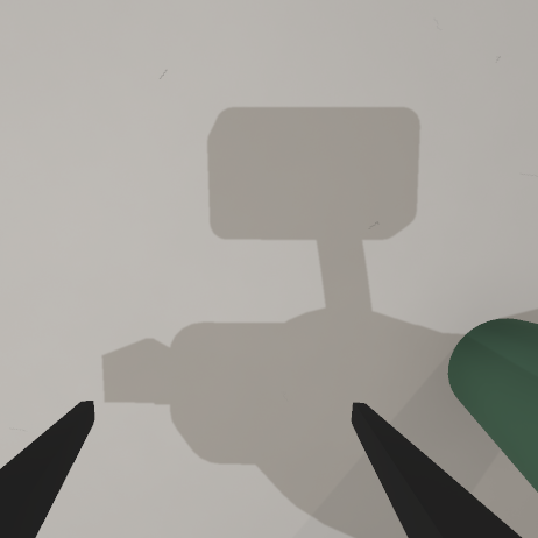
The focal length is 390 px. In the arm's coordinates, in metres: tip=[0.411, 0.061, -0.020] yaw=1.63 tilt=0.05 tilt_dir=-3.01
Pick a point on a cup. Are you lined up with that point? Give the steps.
Cup: at (536, 409)
Going straight down, the gripper lands at: (223, 339)
Error right in the image ≈ 0.109 m
Error up in the image ≈ -0.002 m
Image right, in the arm's axes = (cos(yaw), sin(yaw)) = (cos(1.63), sin(1.63)) = (-0.059, 0.998)
Image up, in the arm's axes = (-sin(yaw), cos(yaw)) = (-0.998, -0.059)
Move = error right · image right + error up · image up = 0.109 · (-0.059, 0.998) + (-0.002) · (-0.998, -0.059) = (-0.004, 0.109) m
Goal = tip + move = (0.411, 0.061) + (-0.004, 0.109) = (0.407, 0.170) m
Length of the move = √((-0.004)² + 0.109²) = 0.109 m
Lined up (within 0.02 m)? 0.109 ≥ 0.02, so no
